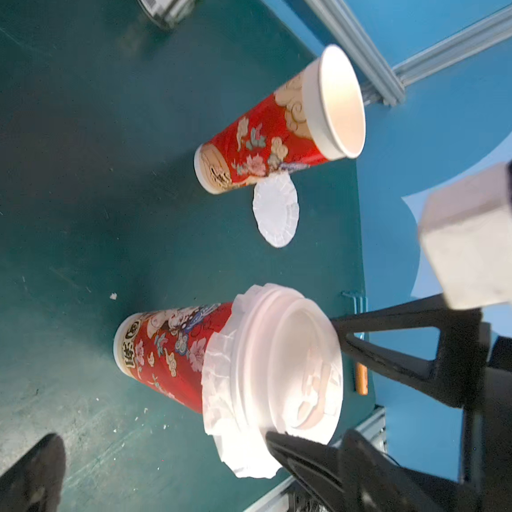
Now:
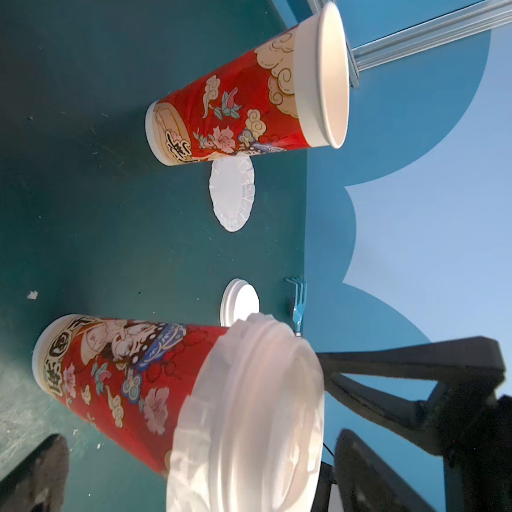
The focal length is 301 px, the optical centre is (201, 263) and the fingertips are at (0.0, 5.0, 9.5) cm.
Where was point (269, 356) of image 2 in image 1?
[276, 303]
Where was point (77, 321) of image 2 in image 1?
[144, 314]
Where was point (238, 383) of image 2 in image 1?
[250, 322]
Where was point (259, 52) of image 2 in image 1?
[277, 93]
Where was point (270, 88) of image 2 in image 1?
[287, 119]
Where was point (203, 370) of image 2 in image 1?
[228, 321]
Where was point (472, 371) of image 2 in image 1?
[455, 313]
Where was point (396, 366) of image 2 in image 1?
[394, 318]
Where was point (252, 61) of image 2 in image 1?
[271, 101]
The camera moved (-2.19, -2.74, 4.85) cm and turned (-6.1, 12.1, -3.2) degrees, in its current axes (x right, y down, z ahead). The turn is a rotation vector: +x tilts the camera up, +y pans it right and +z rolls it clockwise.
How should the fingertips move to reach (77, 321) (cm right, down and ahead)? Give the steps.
Match in image 1: (144, 314)
Lens distortion: small
Corrected for the turn = (144, 314) rotated by (6.1, -12.1, 3.2) degrees = (73, 278)
Shift in y = 278 - 321 = -43 px
Pixels from centre = 278 - 263 = 15 px
Depth = (focal length * move down - pixels from centre * move ahead) / shift = (301 * (-2.74) - 15 * 4.85) / (-43) = (-824.74 - 72.75) / (-43) = -897.49 / (-43) = 20.9 cm
Right of the camera: about -8.6 cm
Down from the camera: about 3.7 cm
Offset = (right, down, depth) - fingertips = (-8.6, 3.7, 20.9) - (0.0, 5.0, 9.5) = (-8.6, -1.3, 11.4) cm
Between the fingers? no
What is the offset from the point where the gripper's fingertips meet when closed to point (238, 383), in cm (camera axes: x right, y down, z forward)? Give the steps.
Match in image 1: (250, 322)
Lens distortion: small
Corrected for the turn = (250, 322) rotated by (6.1, -12.1, 3.2) degrees = (183, 290)
Shift in y = 290 - 383 = -93 px
Pixels from centre = 290 - 263 = 27 px
Depth = (focal length * move down - pixels from centre * move ahead) / shift = (301 * (-2.74) - 27 * 4.85) / (-93) = (-824.74 - 130.95) / (-93) = -955.69 / (-93) = 10.3 cm
Right of the camera: about 1.3 cm
Down from the camera: about 3.8 cm
Offset = (right, down, depth) - fingertips = (1.3, 3.8, 10.3) - (0.0, 5.0, 9.5) = (1.3, -1.2, 0.8) cm
Between the fingers? maybe
